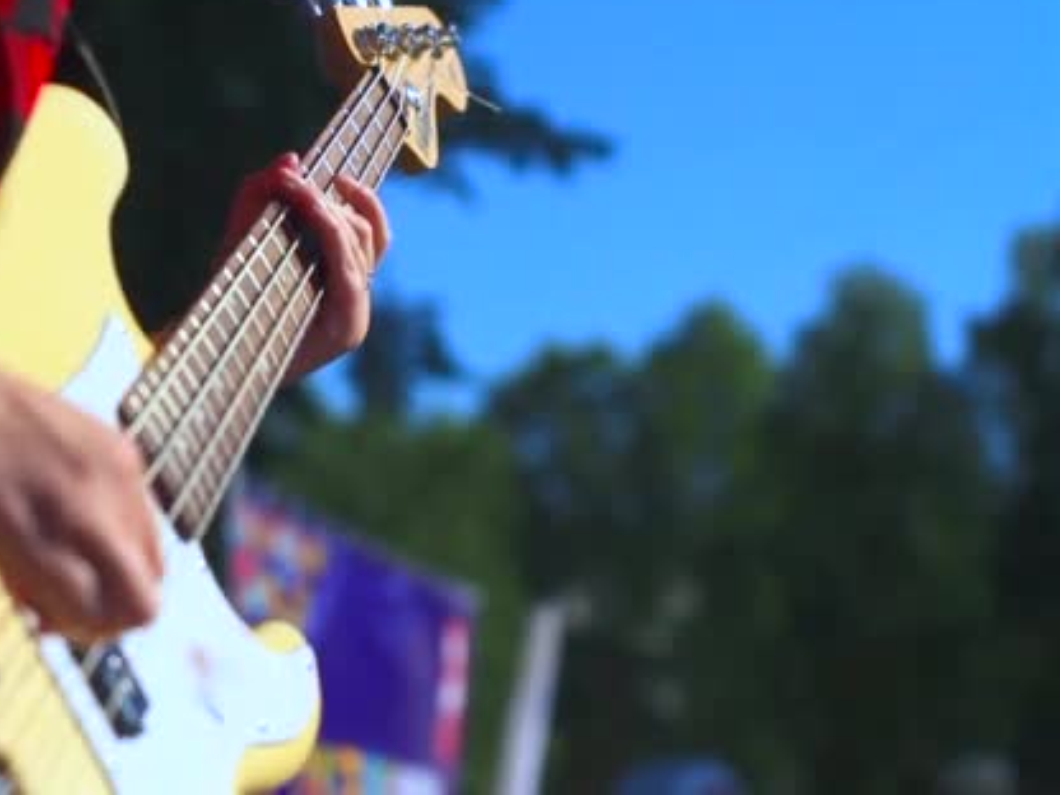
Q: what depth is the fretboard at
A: 320 centimetres
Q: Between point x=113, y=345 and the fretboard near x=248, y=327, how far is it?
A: 22 centimetres
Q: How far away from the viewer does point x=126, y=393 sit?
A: 296 centimetres
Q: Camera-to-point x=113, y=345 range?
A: 301 centimetres
